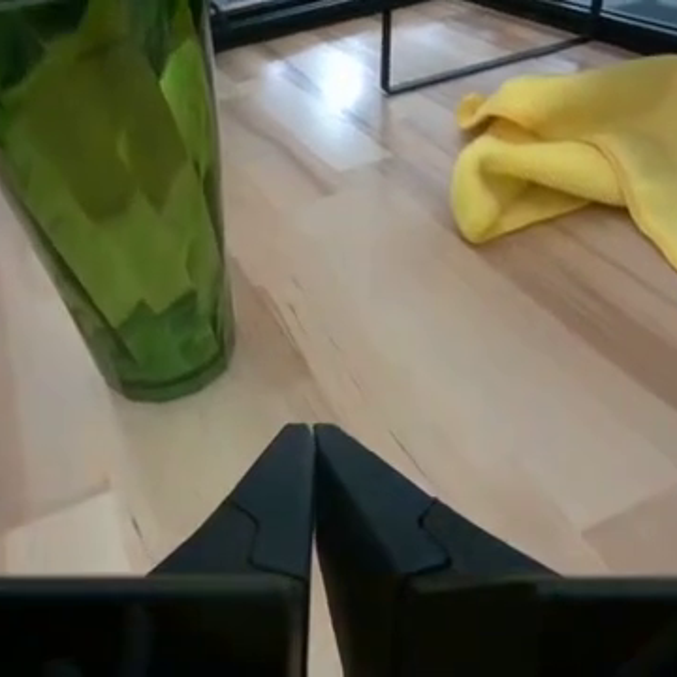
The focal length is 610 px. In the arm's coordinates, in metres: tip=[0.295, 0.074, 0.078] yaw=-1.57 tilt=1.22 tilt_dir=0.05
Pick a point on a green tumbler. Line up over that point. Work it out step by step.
Green tumbler: at (74, 76)
Where the gripper would land: (341, 669)
Gap right in the picture: about -0.057 m
Gap up in the picture: about 0.100 m
Picture right, in the arm's axes = (cos(yaw), sin(yaw)) = (cos(-1.57), sin(-1.57)) = (0.001, -1.000)
Picture up, in the arm's axes = (-sin(yaw), cos(yaw)) = (1.000, 0.001)
Move = gap right * picture right + gap up * picture up = -0.057 * (0.001, -1.000) + 0.100 * (1.000, 0.001) = (0.100, 0.057) m
New position = tip + move = (0.295, 0.074) + (0.100, 0.057) = (0.395, 0.131) m
Distance to move = sqrt(0.100^2 + 0.057^2) = 0.115 m
Lined up before moving (within 0.02 m)? 0.115 >= 0.02, so no
